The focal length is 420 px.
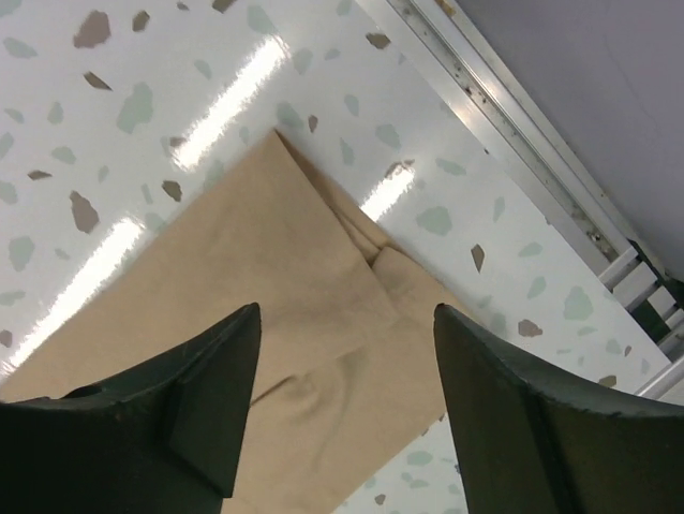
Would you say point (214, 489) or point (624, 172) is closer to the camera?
point (214, 489)

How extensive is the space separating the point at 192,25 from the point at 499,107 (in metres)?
0.18

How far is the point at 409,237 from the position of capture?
0.829 feet

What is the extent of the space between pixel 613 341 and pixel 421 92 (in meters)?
0.23

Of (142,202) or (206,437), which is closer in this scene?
(206,437)

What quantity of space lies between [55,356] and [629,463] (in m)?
0.29

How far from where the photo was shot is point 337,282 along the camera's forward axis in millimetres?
256

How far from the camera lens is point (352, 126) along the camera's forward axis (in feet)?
0.75

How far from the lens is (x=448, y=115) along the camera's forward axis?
232 mm

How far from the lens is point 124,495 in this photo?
65mm

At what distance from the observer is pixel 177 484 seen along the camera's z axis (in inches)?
3.09

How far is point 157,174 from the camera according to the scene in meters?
0.22

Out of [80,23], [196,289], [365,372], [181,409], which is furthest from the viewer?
[365,372]

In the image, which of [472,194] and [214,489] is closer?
[214,489]

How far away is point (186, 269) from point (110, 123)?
0.08 meters

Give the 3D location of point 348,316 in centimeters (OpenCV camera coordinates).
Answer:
(0.4, 3.7, 26.4)

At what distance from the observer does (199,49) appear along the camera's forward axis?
0.21m

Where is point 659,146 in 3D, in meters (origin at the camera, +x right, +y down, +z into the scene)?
(0.173, -0.060, 0.225)

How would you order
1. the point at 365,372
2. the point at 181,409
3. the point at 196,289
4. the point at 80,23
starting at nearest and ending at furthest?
the point at 181,409 < the point at 80,23 < the point at 196,289 < the point at 365,372

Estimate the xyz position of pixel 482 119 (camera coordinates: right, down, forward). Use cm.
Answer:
(8.6, -8.3, 25.4)

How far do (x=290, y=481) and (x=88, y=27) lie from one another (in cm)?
29.8

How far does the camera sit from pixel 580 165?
28.7 centimetres

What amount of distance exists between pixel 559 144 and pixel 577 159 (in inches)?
0.76
